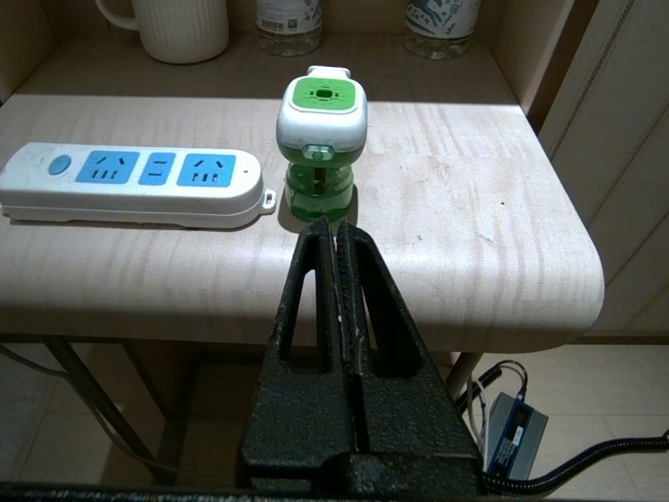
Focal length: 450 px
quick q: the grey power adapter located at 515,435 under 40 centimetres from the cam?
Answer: No
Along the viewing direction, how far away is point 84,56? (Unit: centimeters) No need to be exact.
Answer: Around 46 centimetres
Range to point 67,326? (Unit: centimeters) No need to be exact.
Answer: Around 31 centimetres
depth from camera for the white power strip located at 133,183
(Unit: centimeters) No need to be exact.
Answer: Around 28 centimetres
